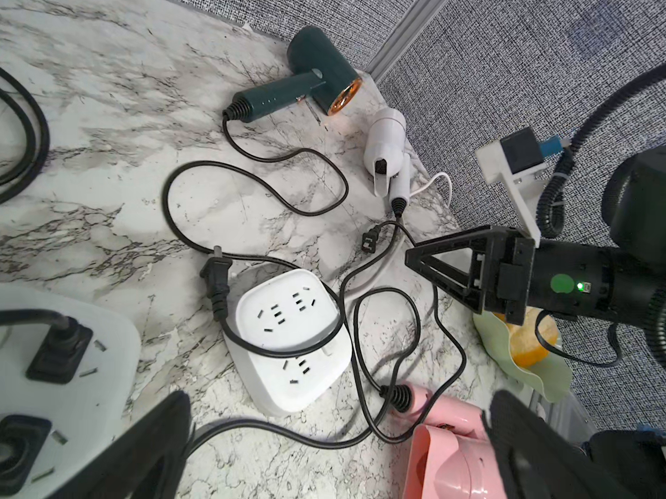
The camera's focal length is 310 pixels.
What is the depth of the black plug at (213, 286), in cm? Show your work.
Real size ~ 4.9 cm
Edge pixels: (212, 310), (217, 246)
Size in the image = sqrt((217 - 212)**2 + (310 - 246)**2) = 64 px
Depth = focal length * real size / size in the image = 310 * 4.9 / 64 = 23.7 cm
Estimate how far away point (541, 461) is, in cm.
6.6
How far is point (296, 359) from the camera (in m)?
0.240
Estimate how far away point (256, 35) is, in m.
0.477
